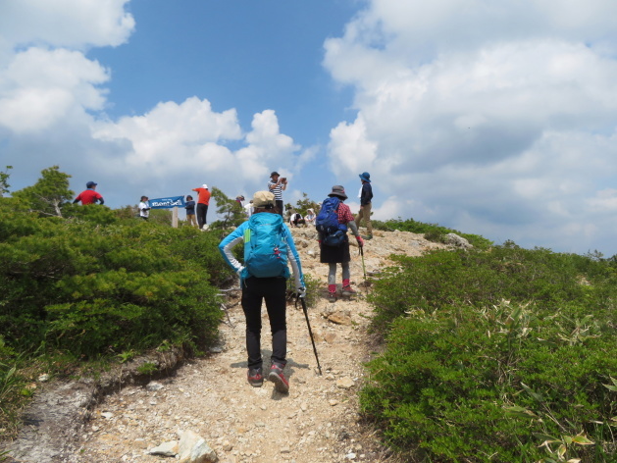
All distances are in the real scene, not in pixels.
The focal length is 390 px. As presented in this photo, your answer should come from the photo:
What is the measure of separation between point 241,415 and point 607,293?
22.1ft

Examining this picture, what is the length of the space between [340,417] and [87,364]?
2811 mm

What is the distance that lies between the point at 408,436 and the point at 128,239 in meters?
4.53

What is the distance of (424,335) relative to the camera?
4032mm

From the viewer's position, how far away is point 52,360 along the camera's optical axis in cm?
400

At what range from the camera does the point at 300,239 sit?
14.0m

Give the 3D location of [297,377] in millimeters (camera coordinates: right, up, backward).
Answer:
(-144, -1956, -5175)

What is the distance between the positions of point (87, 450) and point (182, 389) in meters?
1.29

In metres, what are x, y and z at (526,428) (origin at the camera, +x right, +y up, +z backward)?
(1.49, -1.35, -2.64)

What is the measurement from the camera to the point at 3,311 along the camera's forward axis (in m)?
4.11

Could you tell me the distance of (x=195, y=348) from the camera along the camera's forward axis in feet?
17.6

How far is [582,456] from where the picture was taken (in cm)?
247

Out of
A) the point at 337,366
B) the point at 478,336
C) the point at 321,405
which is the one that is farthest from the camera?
the point at 337,366

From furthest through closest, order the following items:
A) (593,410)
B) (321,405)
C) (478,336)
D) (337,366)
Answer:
(337,366) → (321,405) → (478,336) → (593,410)

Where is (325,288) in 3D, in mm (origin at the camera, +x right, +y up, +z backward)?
(388, -1338, -8969)

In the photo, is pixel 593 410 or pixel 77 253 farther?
pixel 77 253

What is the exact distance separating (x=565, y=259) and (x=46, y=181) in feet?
41.3

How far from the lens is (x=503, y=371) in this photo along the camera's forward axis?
321 centimetres

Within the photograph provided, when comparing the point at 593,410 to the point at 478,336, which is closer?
the point at 593,410

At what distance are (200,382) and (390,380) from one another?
8.19 feet

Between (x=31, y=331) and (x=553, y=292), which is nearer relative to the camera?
(x=31, y=331)

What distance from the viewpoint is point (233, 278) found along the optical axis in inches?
341

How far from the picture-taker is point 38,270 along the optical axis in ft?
14.3
